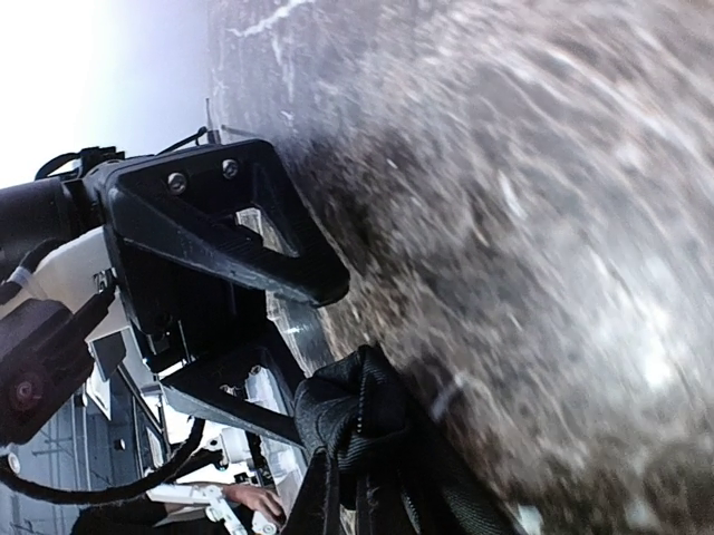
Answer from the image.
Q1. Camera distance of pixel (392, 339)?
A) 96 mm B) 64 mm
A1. A) 96 mm

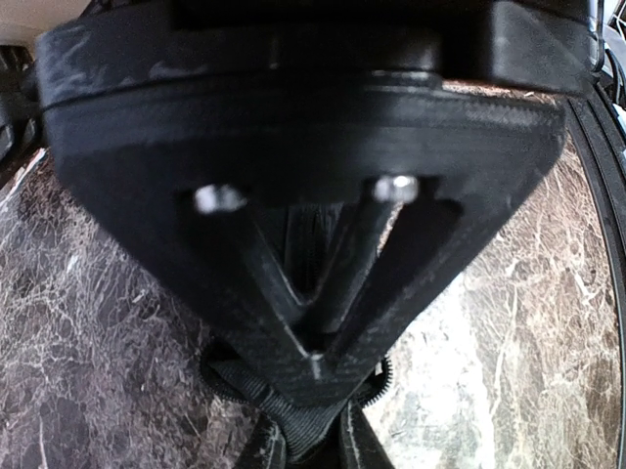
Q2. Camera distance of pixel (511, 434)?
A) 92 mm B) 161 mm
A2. A) 92 mm

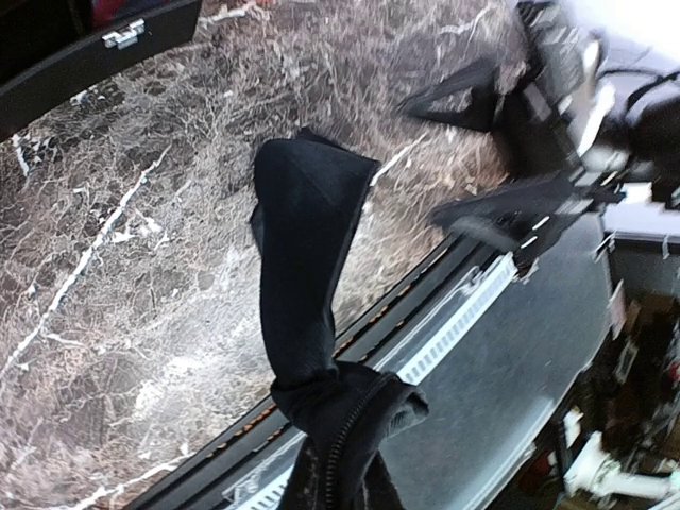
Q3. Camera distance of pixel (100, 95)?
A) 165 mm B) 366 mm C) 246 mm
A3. C) 246 mm

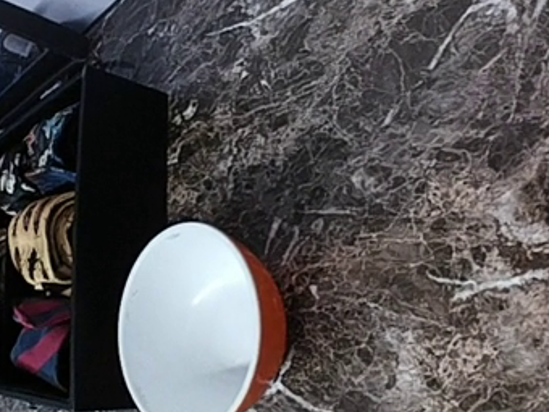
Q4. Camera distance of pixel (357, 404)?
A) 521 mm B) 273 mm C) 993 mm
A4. B) 273 mm

